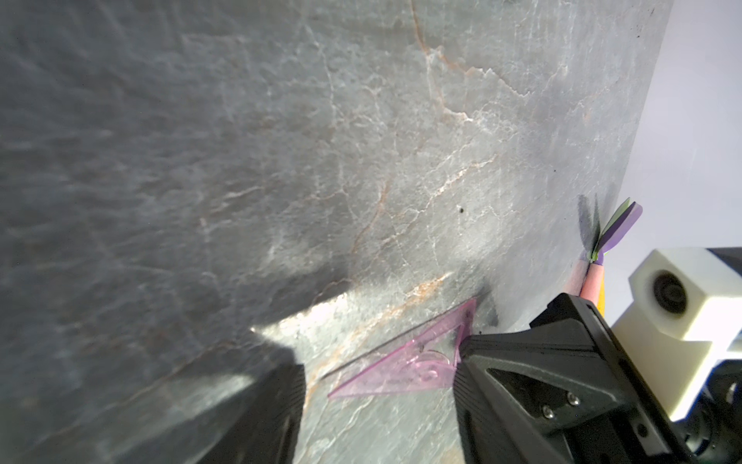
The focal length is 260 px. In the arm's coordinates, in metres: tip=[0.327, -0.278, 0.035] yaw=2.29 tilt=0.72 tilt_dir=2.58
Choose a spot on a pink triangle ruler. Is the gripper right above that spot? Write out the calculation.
Pink triangle ruler: at (413, 369)
Spot straight below the gripper: (343, 345)
Error right in the image ≈ 0.047 m
Error up in the image ≈ -0.040 m
Image right, in the arm's axes = (cos(yaw), sin(yaw)) = (cos(2.29), sin(2.29)) = (-0.659, 0.752)
Image up, in the arm's axes = (-sin(yaw), cos(yaw)) = (-0.752, -0.659)
Move = error right · image right + error up · image up = 0.047 · (-0.659, 0.752) + (-0.040) · (-0.752, -0.659) = (-0.001, 0.062) m
Target = tip + move = (0.327, -0.278) + (-0.001, 0.062) = (0.326, -0.216) m
Distance to move = √((-0.001)² + 0.062²) = 0.062 m
Lined up (within 0.02 m)? 0.062 ≥ 0.02, so no
